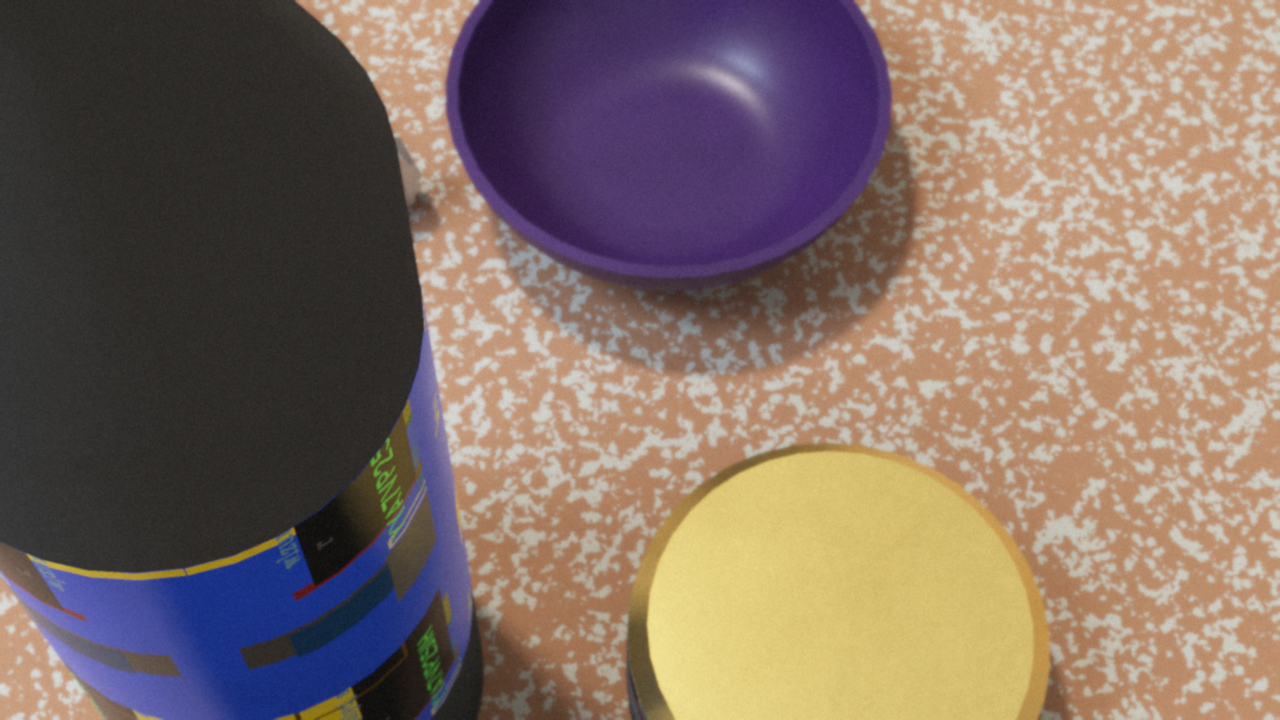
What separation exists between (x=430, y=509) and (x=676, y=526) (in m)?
0.094

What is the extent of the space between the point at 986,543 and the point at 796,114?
0.441ft

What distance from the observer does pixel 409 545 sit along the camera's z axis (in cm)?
30.0

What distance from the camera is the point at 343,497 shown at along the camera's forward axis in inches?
10.49

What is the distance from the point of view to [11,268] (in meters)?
0.210

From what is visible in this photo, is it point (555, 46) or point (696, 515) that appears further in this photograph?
point (555, 46)

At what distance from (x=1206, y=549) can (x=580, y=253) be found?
0.509ft

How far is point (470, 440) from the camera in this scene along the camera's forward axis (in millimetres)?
436

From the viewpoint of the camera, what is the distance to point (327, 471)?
25.7 centimetres

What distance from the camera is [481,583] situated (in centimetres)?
41.9

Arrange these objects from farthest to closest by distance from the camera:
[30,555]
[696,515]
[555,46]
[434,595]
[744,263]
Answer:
[555,46] > [744,263] > [696,515] > [434,595] > [30,555]

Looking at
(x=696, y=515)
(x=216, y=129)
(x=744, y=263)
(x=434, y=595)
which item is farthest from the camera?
(x=744, y=263)

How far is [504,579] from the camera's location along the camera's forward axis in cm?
42.0

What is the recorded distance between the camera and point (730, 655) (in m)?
0.375

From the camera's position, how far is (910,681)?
0.373m

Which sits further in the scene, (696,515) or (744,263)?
(744,263)

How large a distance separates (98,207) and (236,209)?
17 mm

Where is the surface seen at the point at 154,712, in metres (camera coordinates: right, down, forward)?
(-0.080, 0.058, 0.313)

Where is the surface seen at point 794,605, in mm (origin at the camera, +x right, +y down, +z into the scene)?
(31, 49, 380)

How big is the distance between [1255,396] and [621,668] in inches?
6.41

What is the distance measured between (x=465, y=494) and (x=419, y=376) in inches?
6.15

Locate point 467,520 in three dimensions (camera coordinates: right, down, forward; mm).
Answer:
(-39, 36, 426)
